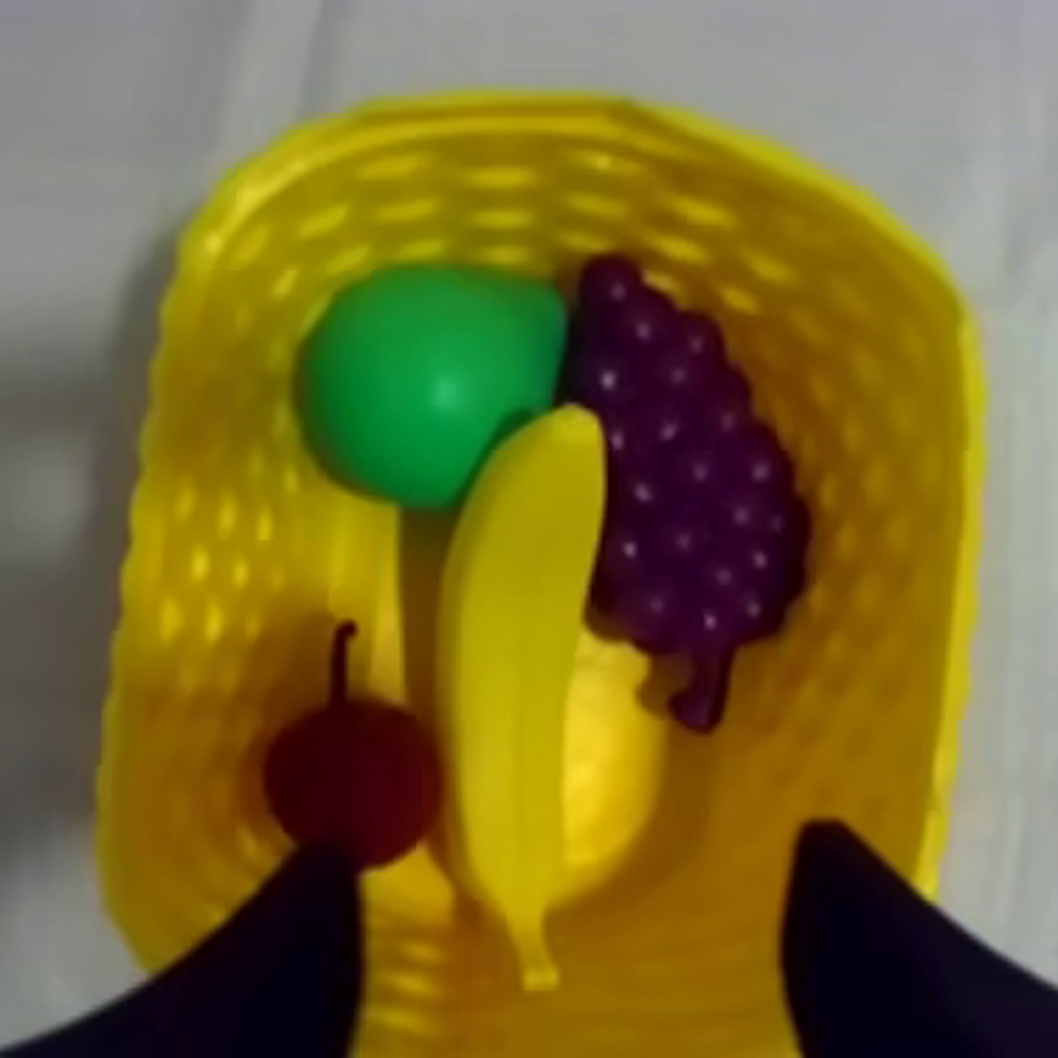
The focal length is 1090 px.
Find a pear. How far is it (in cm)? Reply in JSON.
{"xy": [420, 381], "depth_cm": 29.0}
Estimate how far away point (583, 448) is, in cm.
28.2
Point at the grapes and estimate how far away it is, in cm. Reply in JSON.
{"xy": [690, 507], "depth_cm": 30.8}
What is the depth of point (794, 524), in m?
0.31
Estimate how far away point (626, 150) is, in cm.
27.1
